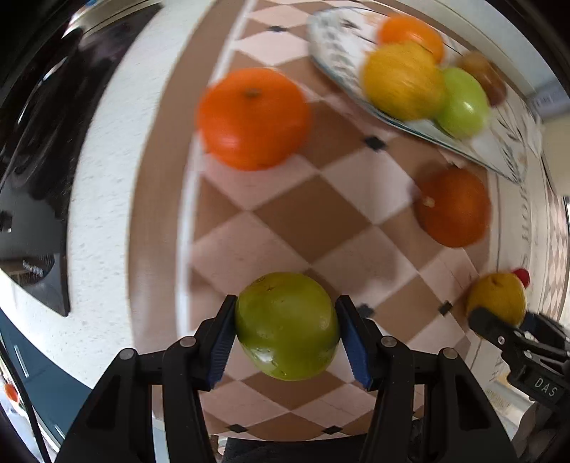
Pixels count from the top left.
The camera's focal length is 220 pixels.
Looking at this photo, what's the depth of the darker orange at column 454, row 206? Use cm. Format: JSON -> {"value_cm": 9.0}
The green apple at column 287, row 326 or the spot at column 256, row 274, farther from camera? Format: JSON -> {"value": "spot at column 256, row 274"}
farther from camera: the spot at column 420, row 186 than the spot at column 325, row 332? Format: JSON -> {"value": true}
